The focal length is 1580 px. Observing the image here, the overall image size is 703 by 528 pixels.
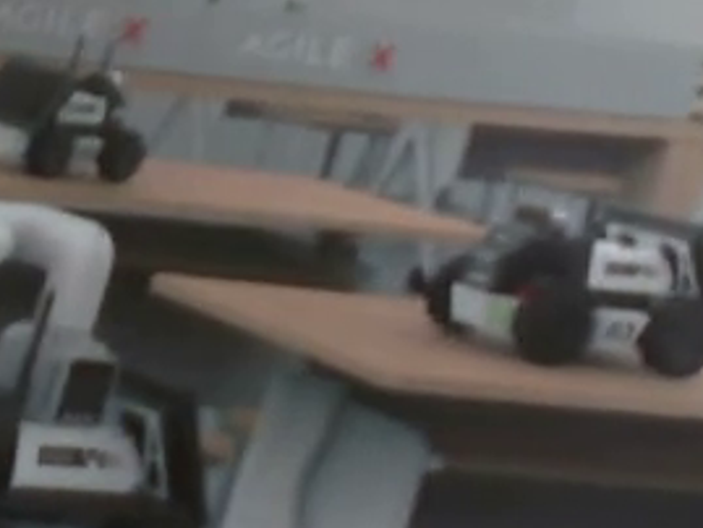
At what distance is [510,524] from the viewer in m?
0.187

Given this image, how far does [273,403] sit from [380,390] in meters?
0.014

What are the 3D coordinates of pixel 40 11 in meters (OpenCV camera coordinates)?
(-0.044, -0.036, 0.224)

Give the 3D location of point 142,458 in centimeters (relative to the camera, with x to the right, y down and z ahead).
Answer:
(-2.7, 2.5, 20.0)

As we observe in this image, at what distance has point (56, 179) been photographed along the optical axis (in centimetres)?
21.5

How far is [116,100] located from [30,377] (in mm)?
40

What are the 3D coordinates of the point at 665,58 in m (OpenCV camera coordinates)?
(0.037, -0.024, 0.200)

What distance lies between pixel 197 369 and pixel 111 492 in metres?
0.019

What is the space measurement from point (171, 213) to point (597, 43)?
2.27 inches

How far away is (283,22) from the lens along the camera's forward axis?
0.215 meters

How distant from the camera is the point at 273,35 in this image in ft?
0.704

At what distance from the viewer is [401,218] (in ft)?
0.664

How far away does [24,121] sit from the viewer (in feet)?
0.717

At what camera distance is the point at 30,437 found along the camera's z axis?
203 millimetres

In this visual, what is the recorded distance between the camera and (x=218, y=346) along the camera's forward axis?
0.202 m

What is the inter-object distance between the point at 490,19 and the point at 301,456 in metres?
0.061

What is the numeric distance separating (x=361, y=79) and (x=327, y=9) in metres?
0.012

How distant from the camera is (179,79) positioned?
0.708 ft
